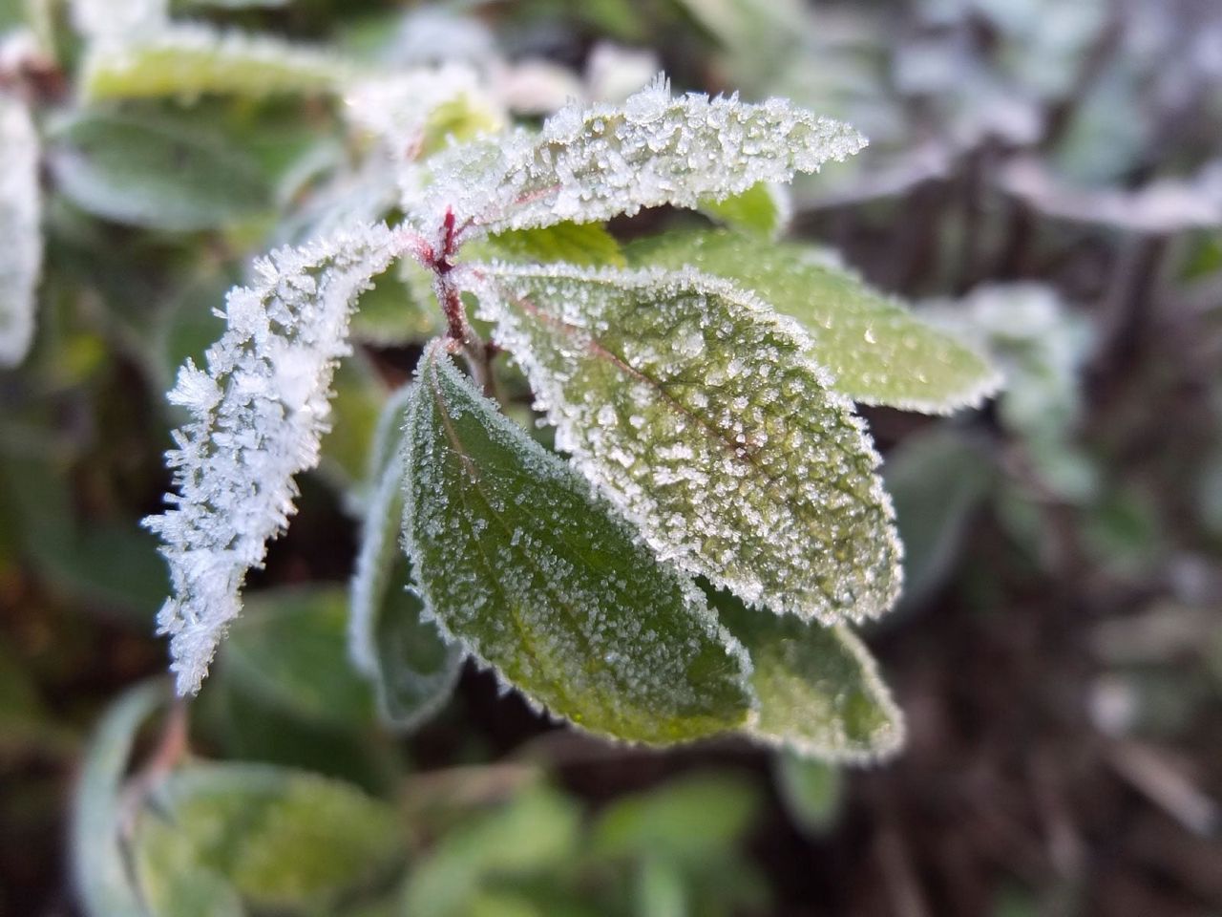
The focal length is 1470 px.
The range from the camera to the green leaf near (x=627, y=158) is 9 cm.
